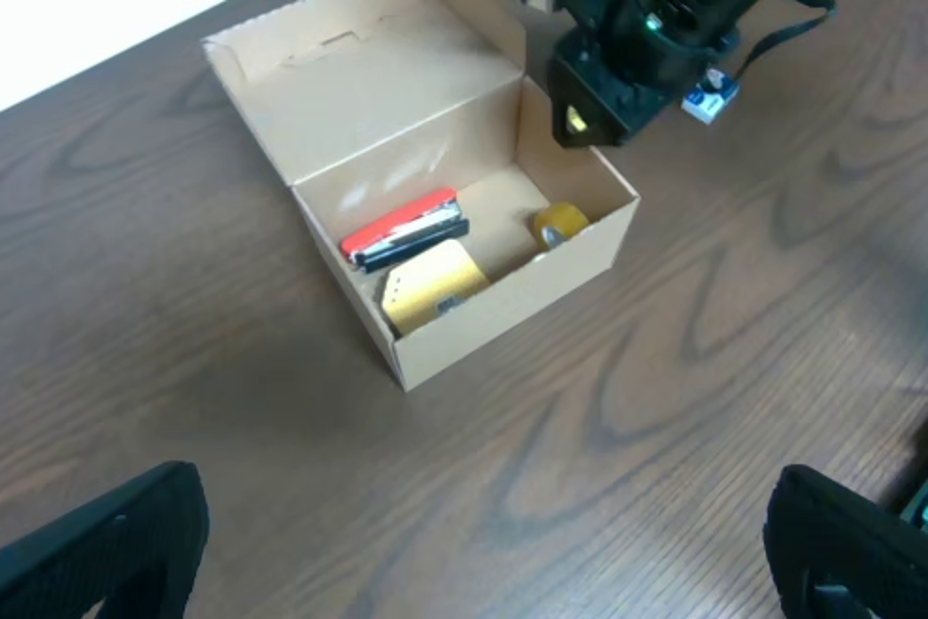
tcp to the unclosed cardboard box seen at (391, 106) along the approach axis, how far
38 cm
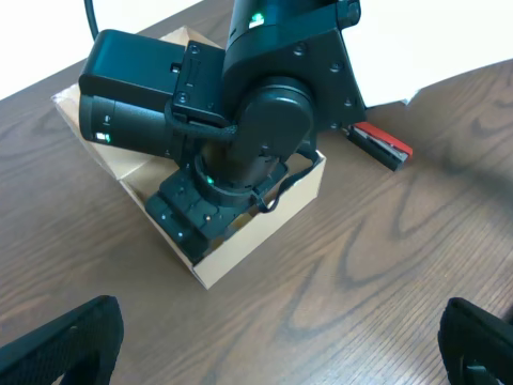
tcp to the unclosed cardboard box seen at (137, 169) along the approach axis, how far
29 cm
